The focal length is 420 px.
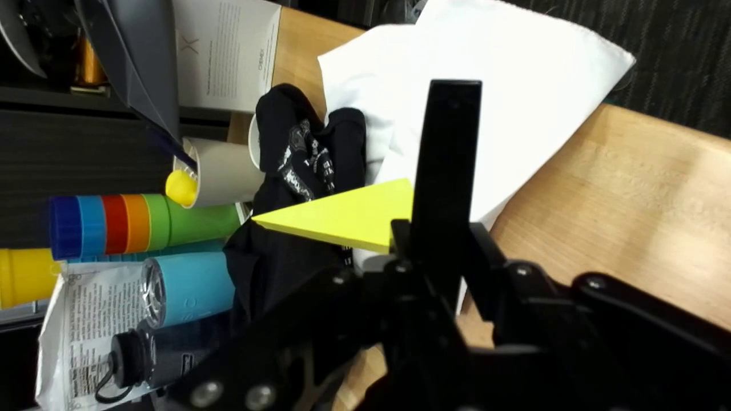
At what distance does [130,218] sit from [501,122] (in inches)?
20.90

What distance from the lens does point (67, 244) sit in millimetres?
563

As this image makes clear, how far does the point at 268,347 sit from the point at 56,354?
2.121ft

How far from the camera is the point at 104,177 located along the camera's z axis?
1.560m

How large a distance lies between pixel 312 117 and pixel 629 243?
13.94 inches

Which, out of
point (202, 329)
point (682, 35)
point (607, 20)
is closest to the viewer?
point (202, 329)

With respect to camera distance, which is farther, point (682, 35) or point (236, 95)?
point (682, 35)

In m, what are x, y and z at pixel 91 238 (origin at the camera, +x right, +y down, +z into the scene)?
(-0.376, 0.045, 0.573)

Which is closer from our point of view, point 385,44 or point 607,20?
point 385,44

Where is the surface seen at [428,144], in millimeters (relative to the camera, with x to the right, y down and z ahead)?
(22, -22, 148)

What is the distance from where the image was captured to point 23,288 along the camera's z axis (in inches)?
23.65

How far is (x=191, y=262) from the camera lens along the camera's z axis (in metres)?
0.538

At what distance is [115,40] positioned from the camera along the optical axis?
552 mm

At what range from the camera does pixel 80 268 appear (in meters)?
0.588

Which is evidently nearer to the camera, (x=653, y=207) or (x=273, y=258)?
(x=653, y=207)

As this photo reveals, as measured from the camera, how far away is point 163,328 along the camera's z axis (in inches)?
22.49

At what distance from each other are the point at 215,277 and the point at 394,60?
351mm

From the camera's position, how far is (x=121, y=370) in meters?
0.544

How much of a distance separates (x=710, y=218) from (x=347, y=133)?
30.8cm

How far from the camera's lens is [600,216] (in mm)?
298

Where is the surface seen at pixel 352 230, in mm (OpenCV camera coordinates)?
(-12, 22, 364)

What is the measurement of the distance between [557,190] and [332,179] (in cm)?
22.6

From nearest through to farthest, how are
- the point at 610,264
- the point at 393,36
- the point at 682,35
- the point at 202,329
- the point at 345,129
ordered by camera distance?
the point at 610,264
the point at 393,36
the point at 345,129
the point at 202,329
the point at 682,35
